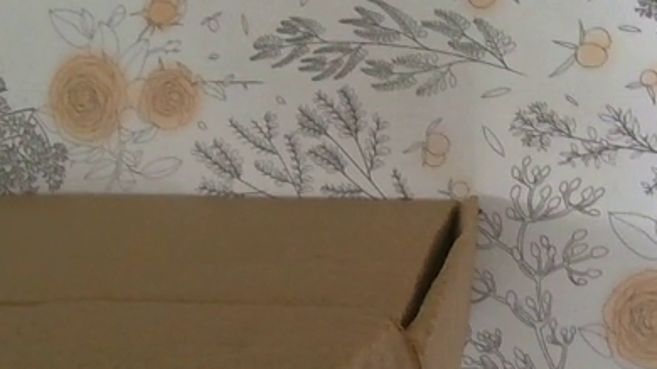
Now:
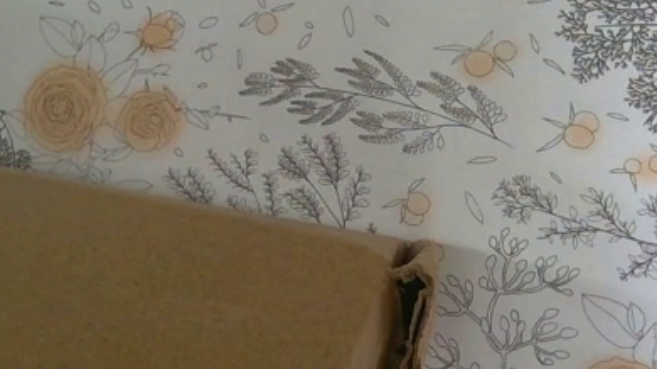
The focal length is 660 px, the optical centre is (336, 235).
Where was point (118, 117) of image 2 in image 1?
[140, 98]
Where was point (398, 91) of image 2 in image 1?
[404, 35]
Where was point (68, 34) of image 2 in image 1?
[78, 24]
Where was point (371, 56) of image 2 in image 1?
[373, 2]
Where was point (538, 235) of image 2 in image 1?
[559, 159]
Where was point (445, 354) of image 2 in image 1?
[481, 286]
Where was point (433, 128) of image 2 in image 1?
[444, 67]
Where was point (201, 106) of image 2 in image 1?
[216, 77]
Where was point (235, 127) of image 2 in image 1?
[251, 93]
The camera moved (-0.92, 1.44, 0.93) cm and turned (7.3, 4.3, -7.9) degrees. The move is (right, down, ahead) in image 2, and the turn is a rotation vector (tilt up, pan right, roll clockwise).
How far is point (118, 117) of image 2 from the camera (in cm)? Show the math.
Same point in image 1: (140, 98)
Lens distortion: small
With the camera's turn undone = (140, 98) rotated by (-7.3, -4.3, 7.9) degrees = (105, 152)
Parallax in y = 152 − 117 = 35 px
Pixels from centre = 152 − 235 = -83 px
Depth = (focal length × move down − pixels from centre × move ahead) ÷ parallax = (660 × 1.44 − (-83) × 0.93) ÷ 35 = (950.4 − (-77.19)) ÷ 35 = 1027.59 ÷ 35 = 29.4 cm
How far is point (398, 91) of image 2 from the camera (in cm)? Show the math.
Same point in image 1: (404, 35)
Lens distortion: small
With the camera's turn undone = (404, 35) rotated by (-7.3, -4.3, 7.9) degrees = (373, 132)
Parallax in y = 132 − 91 = 41 px
Pixels from centre = 132 − 235 = -103 px
Depth = (focal length × move down − pixels from centre × move ahead) ÷ parallax = (660 × 1.44 − (-103) × 0.93) ÷ 41 = (950.4 − (-95.79)) ÷ 41 = 1046.19 ÷ 41 = 25.5 cm
